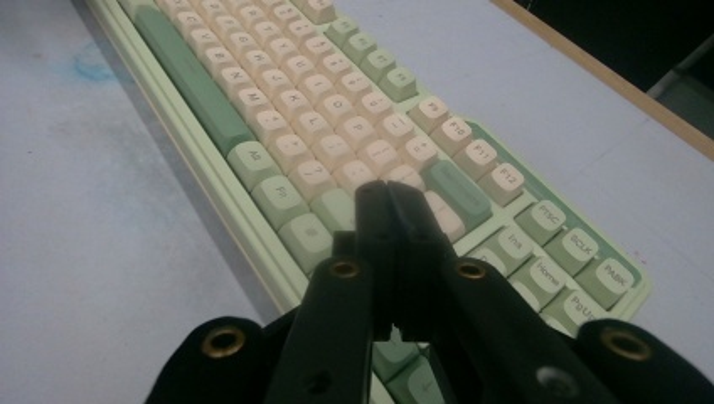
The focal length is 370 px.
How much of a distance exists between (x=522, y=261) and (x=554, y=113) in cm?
20.0

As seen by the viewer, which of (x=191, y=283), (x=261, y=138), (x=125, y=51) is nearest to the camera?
(x=191, y=283)

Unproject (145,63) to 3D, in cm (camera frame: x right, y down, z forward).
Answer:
(-11.5, -7.6, 19.9)

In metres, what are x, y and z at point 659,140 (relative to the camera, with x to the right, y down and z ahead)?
(0.271, -0.055, 0.325)

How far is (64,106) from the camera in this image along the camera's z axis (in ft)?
0.635

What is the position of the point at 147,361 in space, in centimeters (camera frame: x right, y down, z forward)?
(-7.8, 5.9, 13.5)

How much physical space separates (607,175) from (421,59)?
172 millimetres

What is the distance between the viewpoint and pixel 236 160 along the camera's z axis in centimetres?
16.7

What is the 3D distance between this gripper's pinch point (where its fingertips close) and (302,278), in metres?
0.051

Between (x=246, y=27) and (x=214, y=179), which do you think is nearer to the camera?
(x=214, y=179)

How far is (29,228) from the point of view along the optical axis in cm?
15.3

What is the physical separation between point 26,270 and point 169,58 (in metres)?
0.120

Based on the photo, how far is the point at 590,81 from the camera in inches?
14.20

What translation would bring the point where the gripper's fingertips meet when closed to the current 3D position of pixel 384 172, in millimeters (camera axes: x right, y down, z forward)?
(5, -21, 69)

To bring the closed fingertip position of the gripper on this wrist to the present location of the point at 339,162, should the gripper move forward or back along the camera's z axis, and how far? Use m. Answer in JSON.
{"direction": "forward", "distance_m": 0.065}

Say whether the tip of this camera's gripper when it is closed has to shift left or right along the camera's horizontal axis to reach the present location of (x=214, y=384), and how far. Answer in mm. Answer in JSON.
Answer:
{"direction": "left", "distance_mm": 29}

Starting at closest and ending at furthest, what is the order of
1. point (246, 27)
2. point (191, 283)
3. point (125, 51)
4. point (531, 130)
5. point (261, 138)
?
point (191, 283), point (261, 138), point (125, 51), point (246, 27), point (531, 130)

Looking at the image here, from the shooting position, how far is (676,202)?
0.277 meters

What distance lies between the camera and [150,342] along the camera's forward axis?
0.139 m

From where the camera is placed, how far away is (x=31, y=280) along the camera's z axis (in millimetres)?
142

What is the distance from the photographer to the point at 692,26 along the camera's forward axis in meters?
1.214

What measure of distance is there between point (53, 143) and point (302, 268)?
5.61 inches

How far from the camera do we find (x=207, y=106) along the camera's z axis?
0.180 meters

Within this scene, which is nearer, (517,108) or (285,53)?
(285,53)

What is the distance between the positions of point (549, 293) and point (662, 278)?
0.131 meters

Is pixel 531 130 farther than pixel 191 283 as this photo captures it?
Yes

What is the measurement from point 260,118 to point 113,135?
0.264ft
